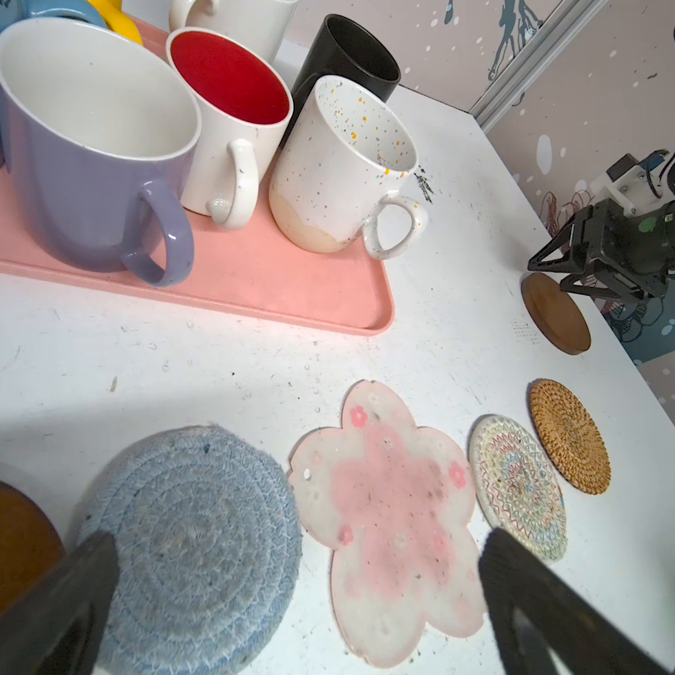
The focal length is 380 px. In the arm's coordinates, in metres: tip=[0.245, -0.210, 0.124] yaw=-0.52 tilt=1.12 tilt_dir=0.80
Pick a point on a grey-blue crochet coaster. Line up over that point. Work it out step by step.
Grey-blue crochet coaster: at (195, 500)
Going straight down, the gripper lands at: (184, 574)
Gap right in the picture ≈ 0.001 m
Gap up in the picture ≈ 0.029 m
Picture right, in the arm's axes = (cos(yaw), sin(yaw)) = (cos(-0.52), sin(-0.52)) = (0.868, -0.497)
Picture up, in the arm's axes = (-sin(yaw), cos(yaw)) = (0.497, 0.868)
Move = gap right × picture right + gap up × picture up = 0.001 × (0.868, -0.497) + 0.029 × (0.497, 0.868) = (0.015, 0.025) m
New position = tip + move = (0.245, -0.210) + (0.015, 0.025) = (0.260, -0.185) m
Length of the move = √(0.015² + 0.025²) = 0.029 m
Lined up to begin with (within 0.02 m)? 0.029 ≥ 0.02, so no
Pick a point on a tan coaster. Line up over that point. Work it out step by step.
Tan coaster: at (566, 430)
Going straight down, the gripper lands at: (184, 574)
Gap right in the picture ≈ 0.360 m
Gap up in the picture ≈ 0.121 m
Picture right, in the arm's axes = (cos(yaw), sin(yaw)) = (cos(-0.52), sin(-0.52)) = (0.868, -0.497)
Picture up, in the arm's axes = (-sin(yaw), cos(yaw)) = (0.497, 0.868)
Move = gap right × picture right + gap up × picture up = 0.360 × (0.868, -0.497) + 0.121 × (0.497, 0.868) = (0.373, -0.074) m
New position = tip + move = (0.245, -0.210) + (0.373, -0.074) = (0.618, -0.284) m
Length of the move = √(0.373² + (-0.074)²) = 0.380 m
Lined up to begin with (within 0.02 m)? 0.380 ≥ 0.02, so no
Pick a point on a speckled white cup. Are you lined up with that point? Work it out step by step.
Speckled white cup: at (349, 158)
Going straight down, the gripper lands at: (184, 574)
Gap right in the picture ≈ 0.049 m
Gap up in the picture ≈ 0.210 m
Picture right, in the arm's axes = (cos(yaw), sin(yaw)) = (cos(-0.52), sin(-0.52)) = (0.868, -0.497)
Picture up, in the arm's axes = (-sin(yaw), cos(yaw)) = (0.497, 0.868)
Move = gap right × picture right + gap up × picture up = 0.049 × (0.868, -0.497) + 0.210 × (0.497, 0.868) = (0.147, 0.158) m
New position = tip + move = (0.245, -0.210) + (0.147, 0.158) = (0.392, -0.052) m
Length of the move = √(0.147² + 0.158²) = 0.216 m
Lined up (within 0.02 m)? 0.216 ≥ 0.02, so no
